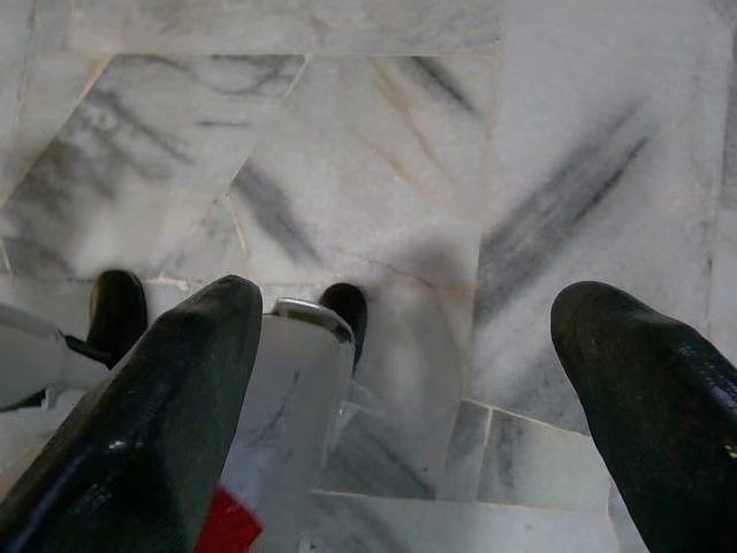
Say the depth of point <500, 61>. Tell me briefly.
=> Looks like 63.2 centimetres.
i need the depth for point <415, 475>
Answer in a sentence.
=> I'd estimate 61.7 centimetres.
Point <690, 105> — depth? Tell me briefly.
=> Around 62.9 centimetres.
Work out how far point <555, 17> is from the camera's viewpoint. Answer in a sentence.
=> Point <555, 17> sits about 63.2 centimetres away.
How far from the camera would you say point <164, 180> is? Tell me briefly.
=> 63.3 centimetres or so.
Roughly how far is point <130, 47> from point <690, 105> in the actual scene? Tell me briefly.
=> About 76.6 centimetres apart.
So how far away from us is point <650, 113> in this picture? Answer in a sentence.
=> Point <650, 113> sits about 62.8 centimetres away.
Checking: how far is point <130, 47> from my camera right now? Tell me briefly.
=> Estimated at 64.1 centimetres.
